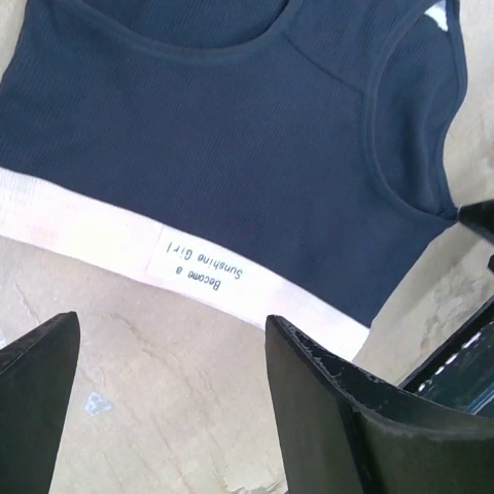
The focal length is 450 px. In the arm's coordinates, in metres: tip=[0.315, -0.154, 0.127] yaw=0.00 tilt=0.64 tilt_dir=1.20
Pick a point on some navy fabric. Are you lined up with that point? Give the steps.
Navy fabric: at (243, 117)
Spot straight below the gripper: (127, 242)
Error right in the picture ≈ 0.067 m
Error up in the picture ≈ 0.071 m
Picture right, in the arm's axes = (cos(yaw), sin(yaw)) = (cos(0.00), sin(0.00)) = (1.000, 0.000)
Picture up, in the arm's axes = (-sin(yaw), cos(yaw)) = (0.000, 1.000)
Move = error right · picture right + error up · picture up = 0.067 · (1.000, 0.000) + 0.071 · (0.000, 1.000) = (0.067, 0.071) m
Target = tip + move = (0.315, -0.154) + (0.067, 0.071) = (0.382, -0.083) m
Length of the move = √(0.067² + 0.071²) = 0.098 m
Lined up (within 0.02 m)? 0.098 ≥ 0.02, so no
